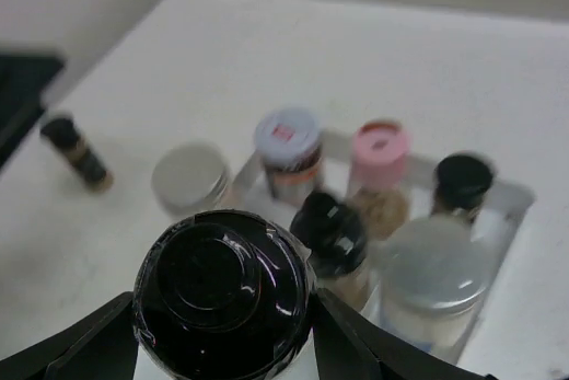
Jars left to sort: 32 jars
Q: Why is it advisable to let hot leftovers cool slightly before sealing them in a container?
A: Letting them cool briefly reduces the condensation that would otherwise make the food soggy.
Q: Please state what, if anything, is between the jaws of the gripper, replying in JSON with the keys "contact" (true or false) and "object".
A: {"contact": true, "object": "container with a shiny black top and clear plastic wrap"}
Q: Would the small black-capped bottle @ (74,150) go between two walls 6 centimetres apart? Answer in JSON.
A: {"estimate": true}
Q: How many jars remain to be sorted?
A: 32 jars
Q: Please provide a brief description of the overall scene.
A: A gripper is positioned above a pale, plain surface on which several small jars and bottles stand. Most of them are gathered in a light-coloured tray, while others are outside it. The background is somewhat blurred.
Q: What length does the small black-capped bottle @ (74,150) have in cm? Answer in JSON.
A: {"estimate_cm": 10.7}
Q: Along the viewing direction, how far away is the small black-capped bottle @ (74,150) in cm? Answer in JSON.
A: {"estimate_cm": 49.5}
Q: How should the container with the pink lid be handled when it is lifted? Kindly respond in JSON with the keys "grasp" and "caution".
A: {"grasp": "Hold it firmly around the body and keep it upright", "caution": "Avoid knocking over the neighbouring containers and do not lift it by the lid alone"}
